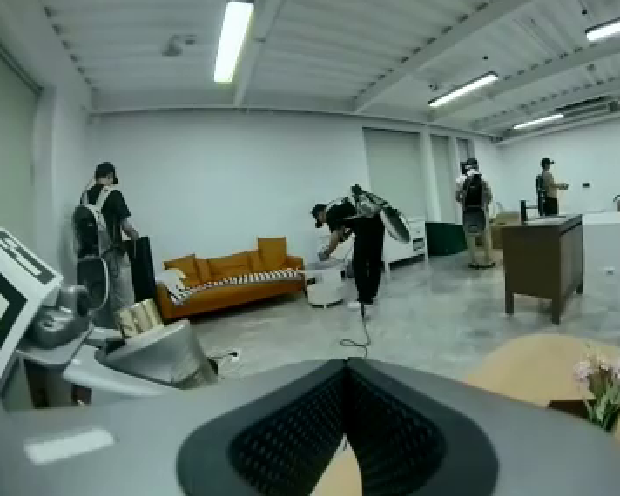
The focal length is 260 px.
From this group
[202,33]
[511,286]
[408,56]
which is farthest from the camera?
[408,56]

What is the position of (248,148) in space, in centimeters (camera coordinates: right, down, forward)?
(-88.0, -136.6, 350.9)

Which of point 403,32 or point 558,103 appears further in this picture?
point 558,103

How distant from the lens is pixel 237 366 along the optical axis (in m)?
1.800

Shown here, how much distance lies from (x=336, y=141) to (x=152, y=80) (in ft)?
8.977

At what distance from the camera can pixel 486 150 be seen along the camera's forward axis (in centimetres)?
492.3

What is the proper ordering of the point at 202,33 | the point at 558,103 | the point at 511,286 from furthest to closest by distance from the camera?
1. the point at 558,103
2. the point at 202,33
3. the point at 511,286

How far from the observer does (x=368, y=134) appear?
4.325m

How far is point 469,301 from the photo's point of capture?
7.182 ft

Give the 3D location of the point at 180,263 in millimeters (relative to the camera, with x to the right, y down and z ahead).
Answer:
(-1579, 199, 3101)

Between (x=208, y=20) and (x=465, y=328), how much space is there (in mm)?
3354

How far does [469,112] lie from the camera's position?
416.6cm

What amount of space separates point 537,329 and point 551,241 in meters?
0.632

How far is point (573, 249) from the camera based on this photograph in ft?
4.691

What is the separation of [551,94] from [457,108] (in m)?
1.834

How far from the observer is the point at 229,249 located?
11.498ft

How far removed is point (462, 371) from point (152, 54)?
3741 mm

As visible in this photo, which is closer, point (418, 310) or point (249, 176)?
point (418, 310)

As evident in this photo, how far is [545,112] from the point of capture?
3.455m

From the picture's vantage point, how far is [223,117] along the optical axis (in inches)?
132.09

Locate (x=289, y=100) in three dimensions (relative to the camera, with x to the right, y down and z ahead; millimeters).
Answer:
(-327, -2100, 3446)

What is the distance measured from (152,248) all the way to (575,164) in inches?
287.57

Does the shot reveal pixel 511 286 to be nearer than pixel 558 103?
Yes
